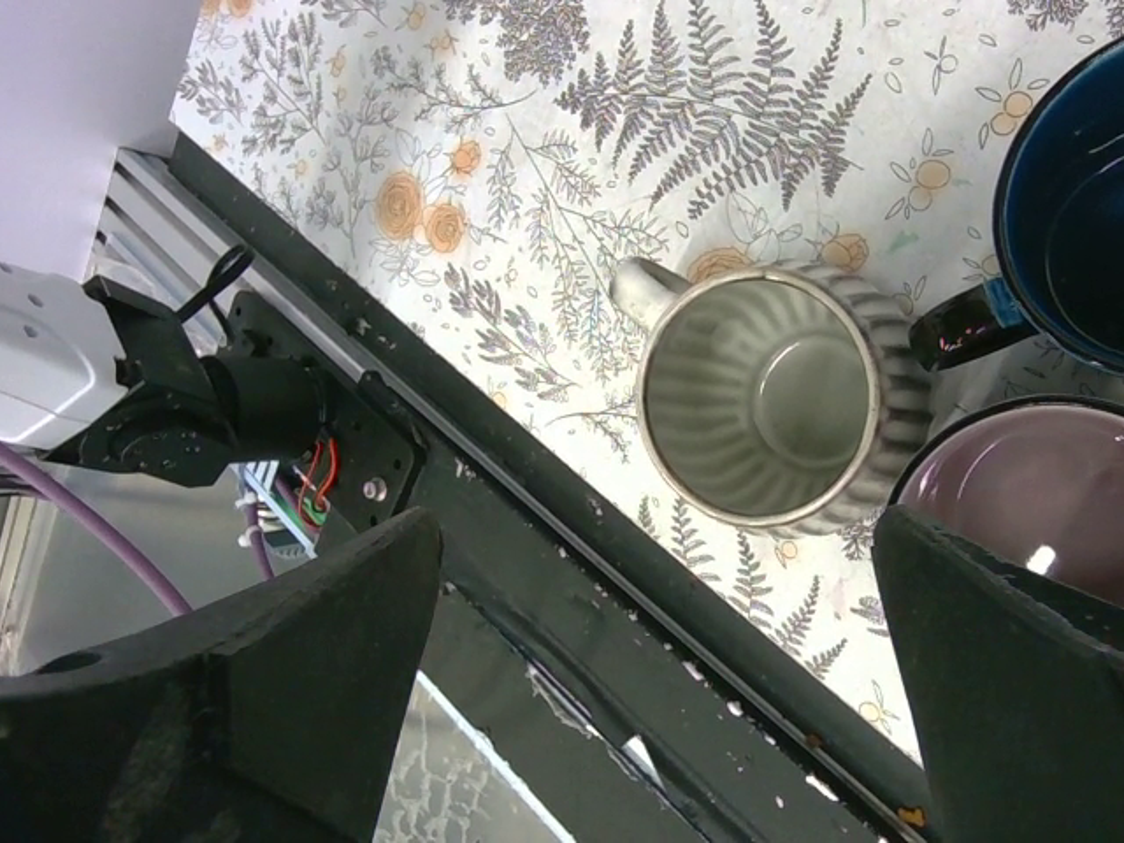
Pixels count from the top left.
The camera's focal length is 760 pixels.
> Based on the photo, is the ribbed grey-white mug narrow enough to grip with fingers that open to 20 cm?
yep
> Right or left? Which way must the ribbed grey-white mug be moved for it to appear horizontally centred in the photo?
left
